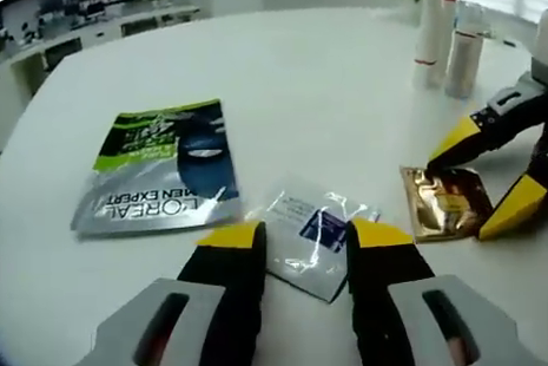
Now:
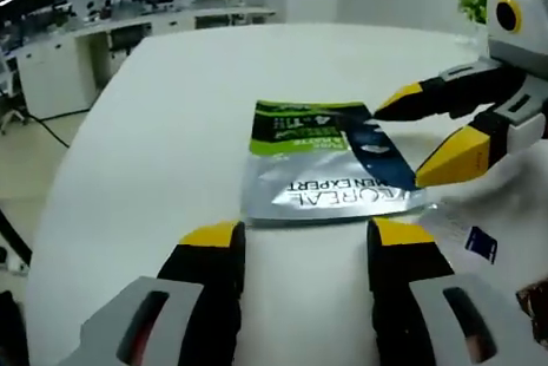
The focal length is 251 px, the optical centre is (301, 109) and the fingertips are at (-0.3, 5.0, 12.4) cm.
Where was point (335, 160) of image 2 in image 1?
[157, 169]
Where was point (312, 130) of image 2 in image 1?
[151, 139]
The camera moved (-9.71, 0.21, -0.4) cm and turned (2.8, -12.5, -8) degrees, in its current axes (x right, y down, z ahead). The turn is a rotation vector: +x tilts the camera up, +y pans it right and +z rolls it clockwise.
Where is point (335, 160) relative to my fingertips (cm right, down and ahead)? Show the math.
In image 1: (157, 169)
Lens distortion: too large to triangulate
Depth ~ 17.5 cm
Right of the camera = (x - centre x) * depth / focal length = (335 - 301) * 17.5 / 251 = 2.4 cm
Down from the camera = (y - centre y) * depth / focal length = (160 - 109) * 17.5 / 251 = 3.6 cm
From the fingertips = (right, down, depth) - fingertips = (2.4, 3.6, 17.5) - (-0.3, 5.0, 12.4) = (2.7, -1.4, 5.1) cm
If I closed now, would that point be between the fingertips? no
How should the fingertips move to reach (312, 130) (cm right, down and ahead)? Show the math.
In image 1: (151, 139)
Lens distortion: too large to triangulate
Depth ~ 21.2 cm
Right of the camera = (x - centre x) * depth / focal length = (312 - 301) * 21.2 / 251 = 0.9 cm
Down from the camera = (y - centre y) * depth / focal length = (130 - 109) * 21.2 / 251 = 1.8 cm
From the fingertips = (right, down, depth) - fingertips = (0.9, 1.8, 21.2) - (-0.3, 5.0, 12.4) = (1.2, -3.2, 8.8) cm
If I closed now, would that point be between the fingertips? no
